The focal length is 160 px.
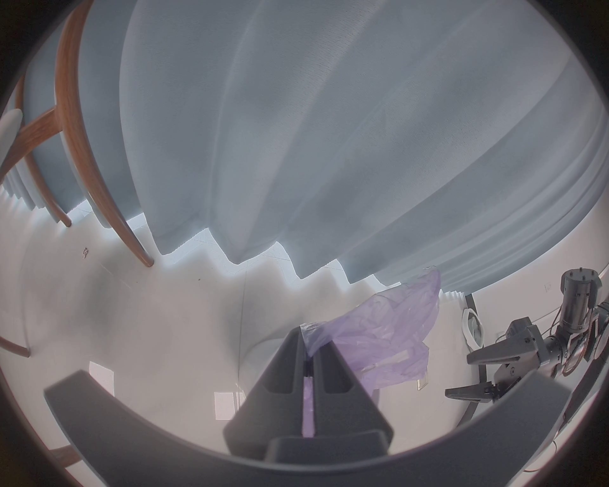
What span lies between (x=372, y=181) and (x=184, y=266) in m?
0.472

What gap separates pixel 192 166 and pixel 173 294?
0.304 meters

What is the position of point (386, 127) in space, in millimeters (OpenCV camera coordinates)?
(124, -172, 198)

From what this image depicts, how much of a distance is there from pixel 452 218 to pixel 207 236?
63.4 centimetres

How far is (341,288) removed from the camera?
0.605 m

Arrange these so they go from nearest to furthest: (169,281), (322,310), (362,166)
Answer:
(362,166), (169,281), (322,310)

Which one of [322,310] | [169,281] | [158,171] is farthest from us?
[322,310]

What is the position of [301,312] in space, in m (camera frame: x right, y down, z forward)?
(-0.005, 0.205, 0.470)

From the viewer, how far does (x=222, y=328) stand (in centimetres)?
35.0

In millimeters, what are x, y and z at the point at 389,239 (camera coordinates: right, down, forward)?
(228, -11, 409)

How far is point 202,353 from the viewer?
300 millimetres

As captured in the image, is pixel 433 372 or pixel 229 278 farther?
pixel 433 372

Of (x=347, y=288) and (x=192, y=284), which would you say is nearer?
(x=192, y=284)

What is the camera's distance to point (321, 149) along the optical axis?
23.7 cm

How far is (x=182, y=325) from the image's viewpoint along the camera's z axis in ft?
1.010

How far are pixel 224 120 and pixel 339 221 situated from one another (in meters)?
0.269

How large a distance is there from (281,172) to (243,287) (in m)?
0.336

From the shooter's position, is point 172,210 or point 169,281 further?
point 169,281

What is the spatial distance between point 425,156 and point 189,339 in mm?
571

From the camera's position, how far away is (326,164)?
0.262 meters

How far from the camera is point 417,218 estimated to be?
0.341 meters

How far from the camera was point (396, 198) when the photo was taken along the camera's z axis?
0.790ft

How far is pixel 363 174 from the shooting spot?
10.16 inches
